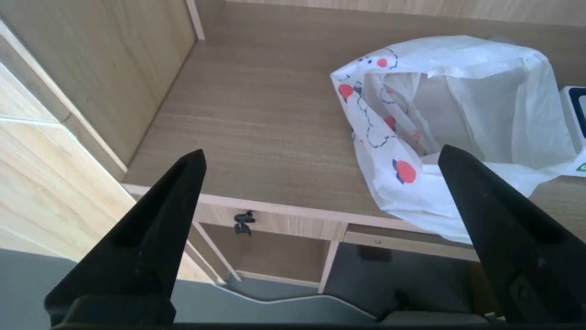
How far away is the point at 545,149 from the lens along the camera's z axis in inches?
14.65

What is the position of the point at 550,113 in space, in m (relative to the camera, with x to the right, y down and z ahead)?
(0.335, -0.078, 0.390)

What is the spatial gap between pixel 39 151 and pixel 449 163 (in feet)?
1.499

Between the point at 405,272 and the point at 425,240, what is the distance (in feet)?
2.129

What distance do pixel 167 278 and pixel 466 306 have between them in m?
1.152

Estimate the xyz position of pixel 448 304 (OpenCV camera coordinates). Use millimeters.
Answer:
(507, 434, 988)

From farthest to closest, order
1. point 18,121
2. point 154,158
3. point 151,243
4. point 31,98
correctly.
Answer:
point 154,158 > point 18,121 > point 31,98 > point 151,243

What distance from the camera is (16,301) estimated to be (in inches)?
40.75

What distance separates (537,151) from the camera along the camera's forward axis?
14.84 inches

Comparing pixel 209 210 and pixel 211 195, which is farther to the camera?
pixel 209 210

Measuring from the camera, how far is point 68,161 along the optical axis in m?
0.385

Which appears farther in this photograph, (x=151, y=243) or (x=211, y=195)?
(x=211, y=195)

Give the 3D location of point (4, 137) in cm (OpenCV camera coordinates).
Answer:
(-34.7, -4.2, 35.5)

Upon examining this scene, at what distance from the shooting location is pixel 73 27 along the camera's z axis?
1.014ft

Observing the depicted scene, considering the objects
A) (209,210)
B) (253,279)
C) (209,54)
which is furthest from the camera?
(253,279)

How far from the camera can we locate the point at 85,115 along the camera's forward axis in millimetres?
339

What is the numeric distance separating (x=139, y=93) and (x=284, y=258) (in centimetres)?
67.2

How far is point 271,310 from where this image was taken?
981 millimetres

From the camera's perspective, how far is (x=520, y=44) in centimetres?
58.7

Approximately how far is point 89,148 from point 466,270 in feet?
3.787

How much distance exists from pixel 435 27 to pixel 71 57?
0.632 metres

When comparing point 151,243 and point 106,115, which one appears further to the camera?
point 106,115

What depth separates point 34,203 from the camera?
21.02 inches
